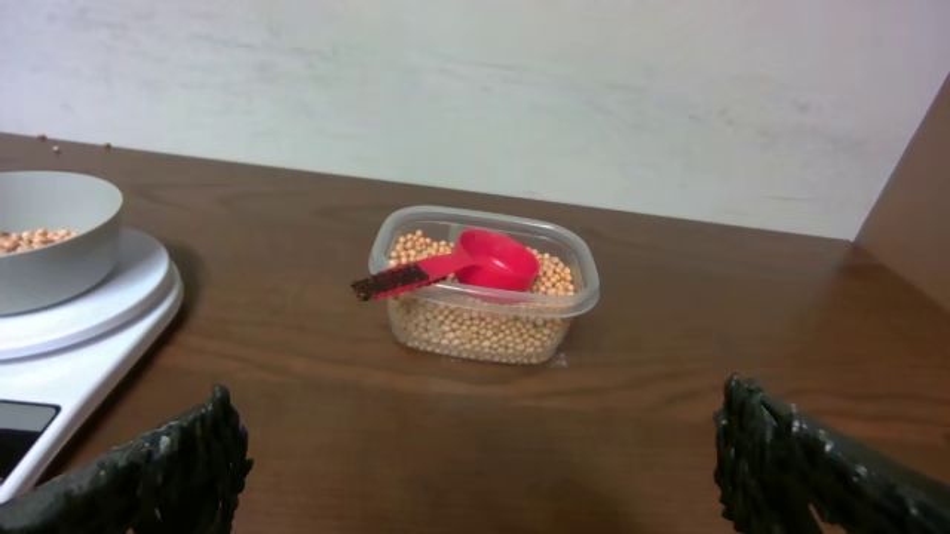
1. Please say if the scale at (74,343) is on the left or right of the tool.
(A) left
(B) right
(A) left
2. tcp to the bowl at (54,200) along the approach axis, how far
(A) 116 mm
(B) 243 mm
(B) 243 mm
3. left or right of the gripper, the red scoop?
(A) left
(B) right
(B) right
4. How much further along its pointing direction must the tool tip go to reach the level of the scale?
(A) 273 mm
(B) 161 mm
(C) 464 mm
(D) 788 mm
(B) 161 mm
